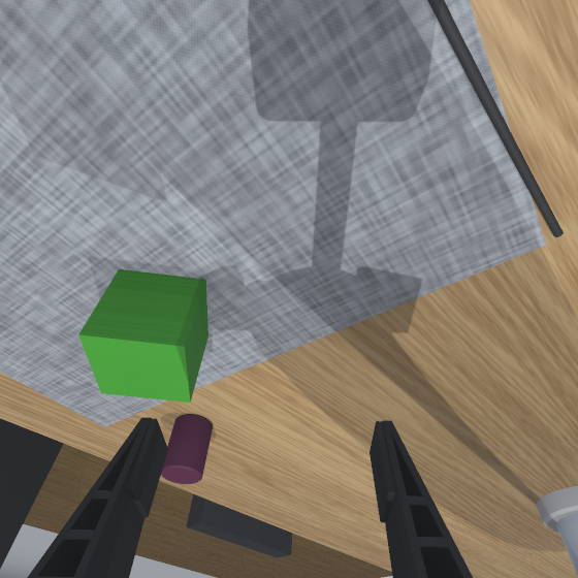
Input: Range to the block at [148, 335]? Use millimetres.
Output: 193 mm
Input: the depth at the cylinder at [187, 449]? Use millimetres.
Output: 311 mm
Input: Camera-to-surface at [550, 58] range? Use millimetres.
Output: 146 mm
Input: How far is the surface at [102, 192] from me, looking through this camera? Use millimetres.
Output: 194 mm
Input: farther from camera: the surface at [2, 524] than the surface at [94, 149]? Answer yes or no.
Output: yes
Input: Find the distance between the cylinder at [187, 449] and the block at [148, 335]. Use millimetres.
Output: 160 mm
